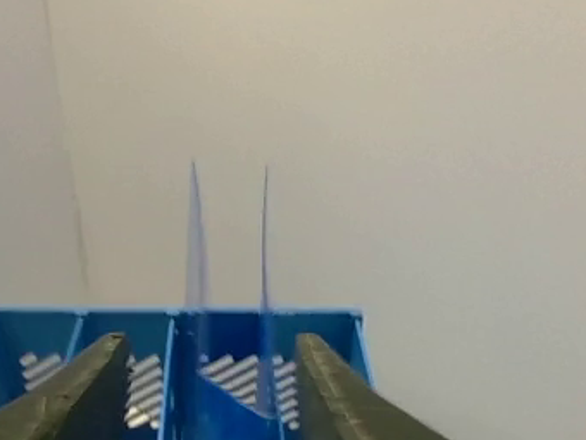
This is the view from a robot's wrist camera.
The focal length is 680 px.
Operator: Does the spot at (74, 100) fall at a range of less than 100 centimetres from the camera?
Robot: yes
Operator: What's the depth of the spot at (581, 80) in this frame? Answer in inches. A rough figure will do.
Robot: 14 inches
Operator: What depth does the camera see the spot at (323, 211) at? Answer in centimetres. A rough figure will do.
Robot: 48 centimetres
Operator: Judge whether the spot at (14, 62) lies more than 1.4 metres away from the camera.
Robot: no
